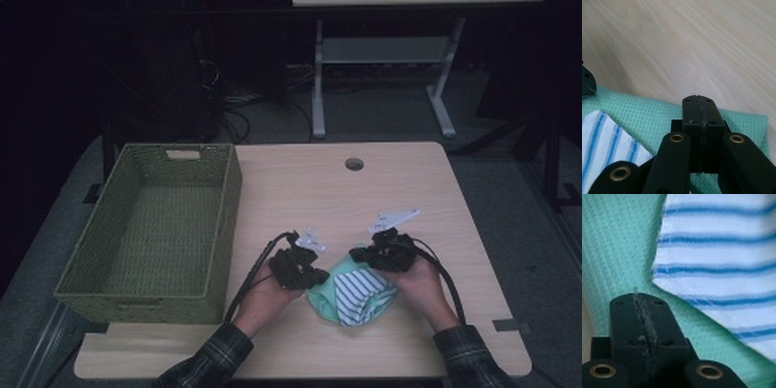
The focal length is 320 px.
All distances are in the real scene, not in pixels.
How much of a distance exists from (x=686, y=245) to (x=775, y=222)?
0.062m

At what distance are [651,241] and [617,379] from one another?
76mm

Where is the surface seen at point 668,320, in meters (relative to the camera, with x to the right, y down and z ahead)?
(-0.003, 0.008, 0.088)

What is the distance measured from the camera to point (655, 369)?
2.99 inches

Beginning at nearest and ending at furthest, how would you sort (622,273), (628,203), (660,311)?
(660,311) < (622,273) < (628,203)

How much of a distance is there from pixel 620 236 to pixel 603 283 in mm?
24

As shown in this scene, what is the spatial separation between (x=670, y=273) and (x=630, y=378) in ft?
0.175

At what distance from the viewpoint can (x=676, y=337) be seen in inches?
3.16

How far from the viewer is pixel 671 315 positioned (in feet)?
0.297

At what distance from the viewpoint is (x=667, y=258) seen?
0.421 ft

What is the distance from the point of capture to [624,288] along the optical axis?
0.355 ft

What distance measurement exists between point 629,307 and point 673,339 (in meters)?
0.020

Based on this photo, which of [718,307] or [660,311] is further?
[718,307]

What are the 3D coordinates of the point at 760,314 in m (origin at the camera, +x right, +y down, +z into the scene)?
(0.036, 0.011, 0.158)

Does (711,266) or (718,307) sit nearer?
(718,307)

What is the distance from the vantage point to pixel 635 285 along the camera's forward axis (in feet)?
0.353

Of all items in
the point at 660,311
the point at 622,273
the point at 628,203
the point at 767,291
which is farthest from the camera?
the point at 767,291

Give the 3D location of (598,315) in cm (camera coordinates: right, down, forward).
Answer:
(-2.8, 0.9, 11.0)

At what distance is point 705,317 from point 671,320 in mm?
41

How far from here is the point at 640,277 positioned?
0.111 m

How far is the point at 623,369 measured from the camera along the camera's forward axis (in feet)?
0.226

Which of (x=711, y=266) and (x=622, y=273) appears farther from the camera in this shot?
(x=711, y=266)

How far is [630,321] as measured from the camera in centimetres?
8.6
